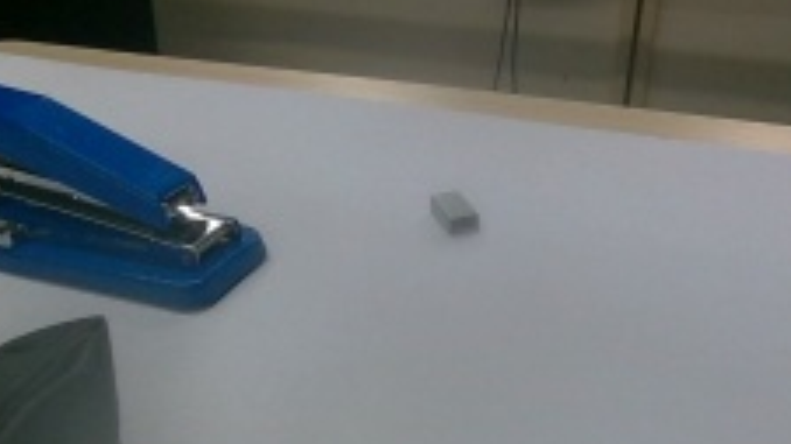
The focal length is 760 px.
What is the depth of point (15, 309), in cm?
27.2
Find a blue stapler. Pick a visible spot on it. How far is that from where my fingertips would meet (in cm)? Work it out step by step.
Where the fingertips would meet: pixel (468, 336), depth: about 11.2 cm
Blue stapler: pixel (82, 215), depth: about 28.6 cm
Forward = object depth - fingertip depth = 28.6 - 11.2 = 17.4 cm
Right of the fingertips: about -13.2 cm
Down from the fingertips: about -3.6 cm
Total distance = sqrt(forward^2 + right^2 + down^2) = sqrt(17.4^2 + (-13.2)^2 + (-3.6)^2) = 22.1 cm
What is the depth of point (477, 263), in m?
0.29
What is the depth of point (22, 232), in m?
0.29
